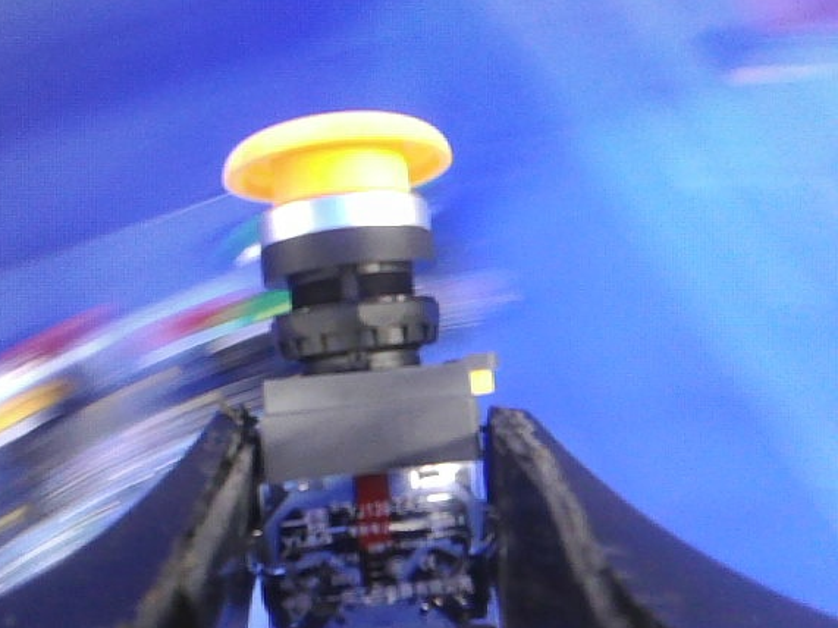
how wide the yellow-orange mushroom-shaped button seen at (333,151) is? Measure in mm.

Around 11 mm.

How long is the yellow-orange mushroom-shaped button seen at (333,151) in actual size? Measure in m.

Around 0.035 m.

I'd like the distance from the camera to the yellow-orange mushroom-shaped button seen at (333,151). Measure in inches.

Around 4.2 in.

